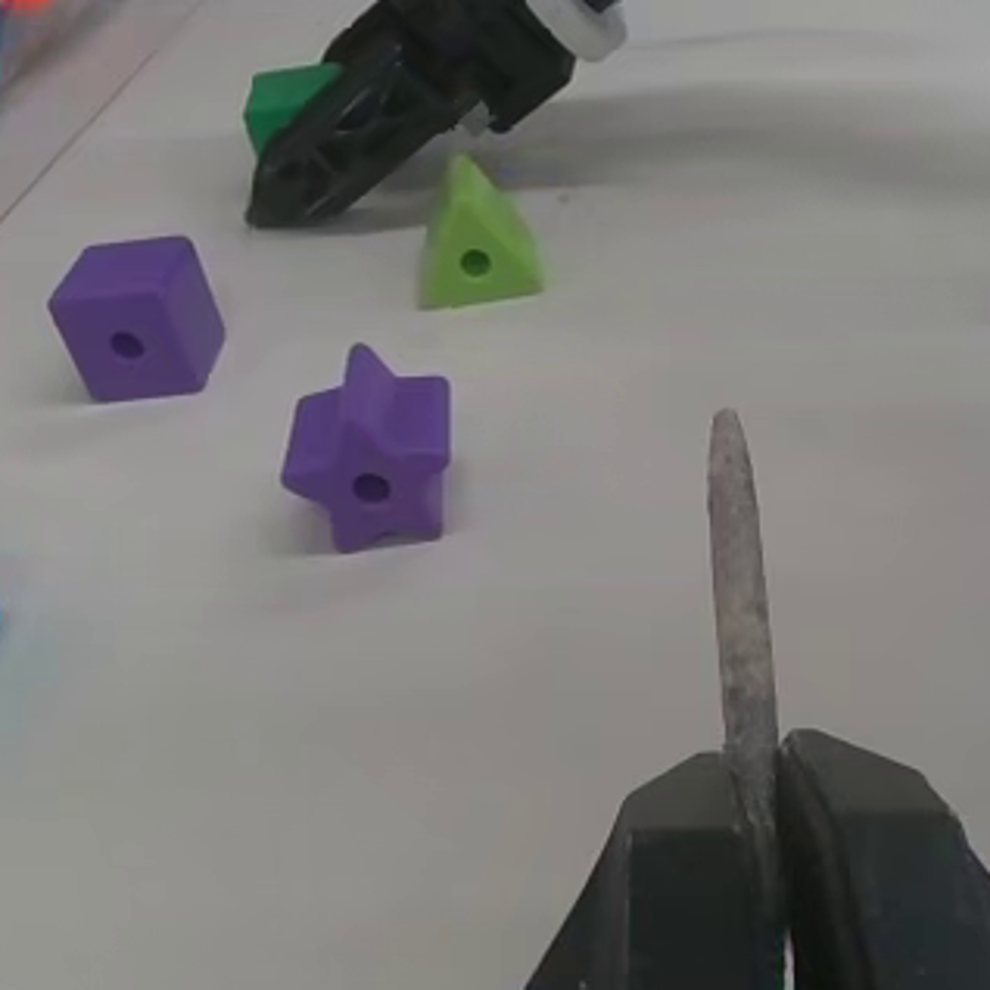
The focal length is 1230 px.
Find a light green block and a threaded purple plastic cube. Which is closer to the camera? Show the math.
Light green block: at (480, 256), depth ~ 32.0 cm
Threaded purple plastic cube: at (372, 440), depth ~ 23.8 cm
Compare the depths: 23.8 < 32.0
Closer: threaded purple plastic cube
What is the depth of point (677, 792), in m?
0.085
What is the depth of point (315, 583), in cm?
24.8
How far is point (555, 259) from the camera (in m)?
0.334
